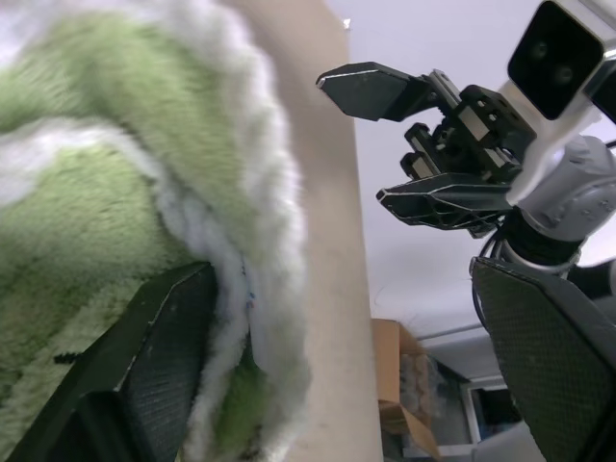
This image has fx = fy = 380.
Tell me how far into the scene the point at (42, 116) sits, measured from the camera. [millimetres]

75 millimetres

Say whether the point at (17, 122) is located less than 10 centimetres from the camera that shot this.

yep

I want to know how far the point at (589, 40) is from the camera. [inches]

5.6 inches

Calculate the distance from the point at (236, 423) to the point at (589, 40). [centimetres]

18.0 centimetres

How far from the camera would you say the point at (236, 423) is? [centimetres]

8.4 centimetres

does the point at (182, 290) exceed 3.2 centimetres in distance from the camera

yep

